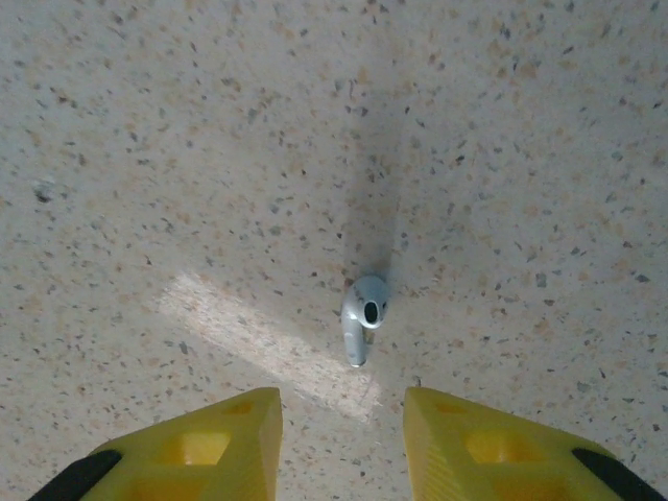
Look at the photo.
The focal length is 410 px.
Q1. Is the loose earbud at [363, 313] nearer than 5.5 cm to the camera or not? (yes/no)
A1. no

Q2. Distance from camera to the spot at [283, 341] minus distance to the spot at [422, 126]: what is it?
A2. The gap is 2.6 cm.

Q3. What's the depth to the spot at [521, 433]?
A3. The depth is 6.8 cm.

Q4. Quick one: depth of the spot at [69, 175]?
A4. Maybe 13.7 cm.

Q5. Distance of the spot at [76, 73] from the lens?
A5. Its depth is about 12.7 cm.

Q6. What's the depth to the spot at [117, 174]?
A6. Looks like 13.4 cm.

